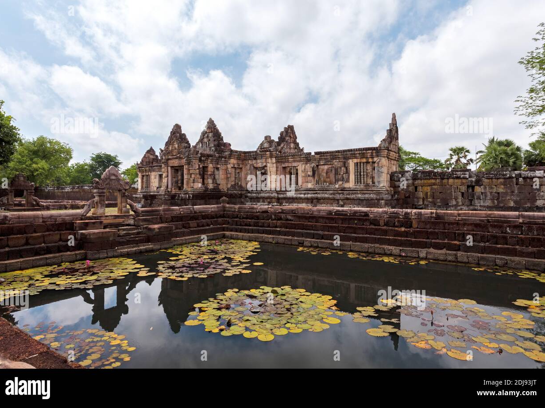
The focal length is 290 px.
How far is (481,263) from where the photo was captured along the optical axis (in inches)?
258

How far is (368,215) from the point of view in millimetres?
8532

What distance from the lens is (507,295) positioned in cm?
456

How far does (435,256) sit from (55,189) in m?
35.3

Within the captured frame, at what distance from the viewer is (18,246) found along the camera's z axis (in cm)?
606

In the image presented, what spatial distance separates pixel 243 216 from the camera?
11.2 m

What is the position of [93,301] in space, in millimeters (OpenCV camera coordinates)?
(-2660, 1449, 4274)

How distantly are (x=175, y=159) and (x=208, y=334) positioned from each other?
1549cm

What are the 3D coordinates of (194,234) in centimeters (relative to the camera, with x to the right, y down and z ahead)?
(-269, 107, 997)

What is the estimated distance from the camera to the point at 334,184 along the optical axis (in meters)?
15.6

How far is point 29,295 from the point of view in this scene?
4378mm

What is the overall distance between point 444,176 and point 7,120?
68.9ft

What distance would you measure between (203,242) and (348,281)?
554cm

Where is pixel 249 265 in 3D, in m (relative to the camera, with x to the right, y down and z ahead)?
(-0.52, 1.38, 6.54)

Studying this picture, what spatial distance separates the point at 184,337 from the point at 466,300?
13.3ft

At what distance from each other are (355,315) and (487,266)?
4454 mm

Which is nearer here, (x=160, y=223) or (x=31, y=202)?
(x=160, y=223)

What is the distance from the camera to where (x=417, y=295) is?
14.8ft

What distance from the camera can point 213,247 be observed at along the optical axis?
874 cm

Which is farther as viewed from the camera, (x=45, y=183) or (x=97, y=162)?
(x=97, y=162)
